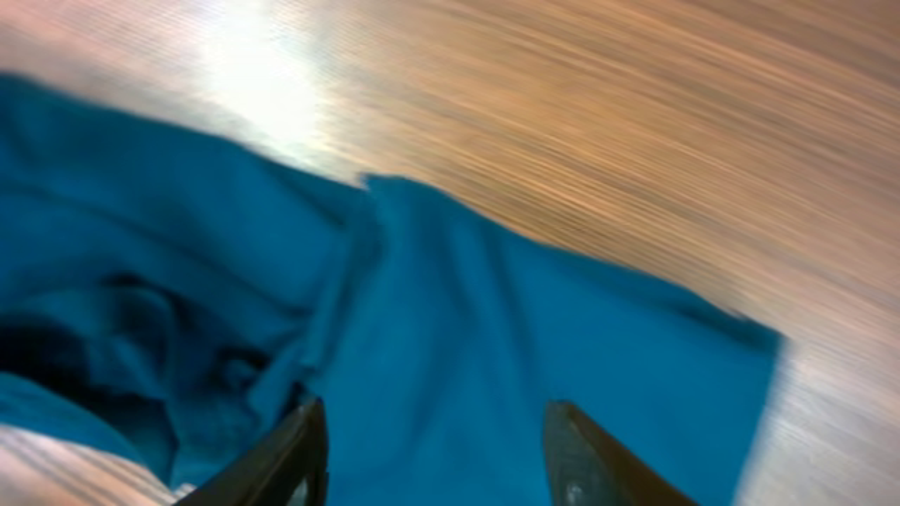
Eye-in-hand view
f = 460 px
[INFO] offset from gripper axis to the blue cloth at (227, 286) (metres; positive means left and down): (+0.11, +0.04)
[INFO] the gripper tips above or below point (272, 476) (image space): above
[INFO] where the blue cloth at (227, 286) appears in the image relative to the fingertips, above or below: above
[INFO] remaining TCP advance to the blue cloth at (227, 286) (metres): 0.14
